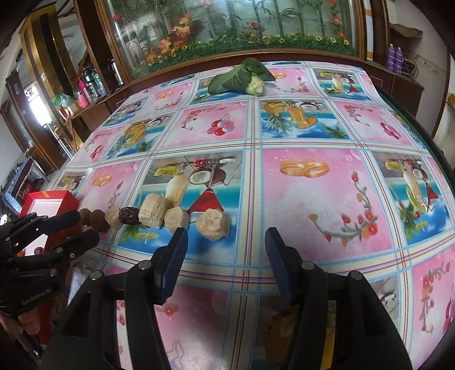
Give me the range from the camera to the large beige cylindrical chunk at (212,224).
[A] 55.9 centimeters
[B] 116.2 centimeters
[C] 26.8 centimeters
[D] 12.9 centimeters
D
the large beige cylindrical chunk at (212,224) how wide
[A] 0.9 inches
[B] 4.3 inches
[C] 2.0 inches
A
